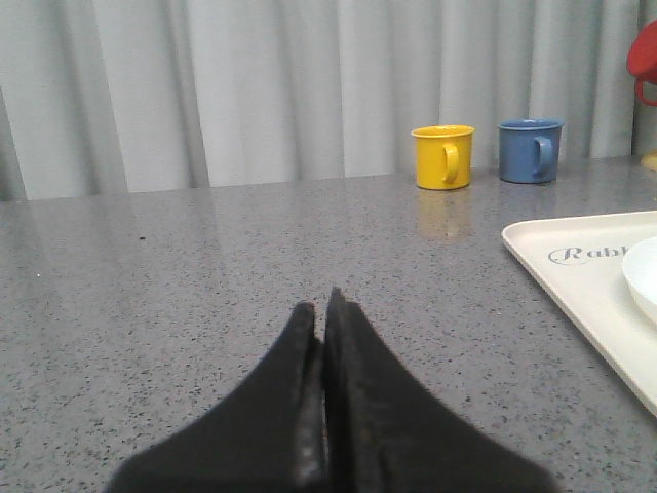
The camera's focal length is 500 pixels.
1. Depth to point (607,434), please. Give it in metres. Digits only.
0.220
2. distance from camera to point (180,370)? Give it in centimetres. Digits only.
29.5
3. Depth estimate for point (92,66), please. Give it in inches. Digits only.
27.0
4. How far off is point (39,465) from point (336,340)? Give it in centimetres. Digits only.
20.4
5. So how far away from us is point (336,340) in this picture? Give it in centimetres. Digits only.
10.5
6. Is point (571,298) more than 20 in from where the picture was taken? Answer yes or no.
No.
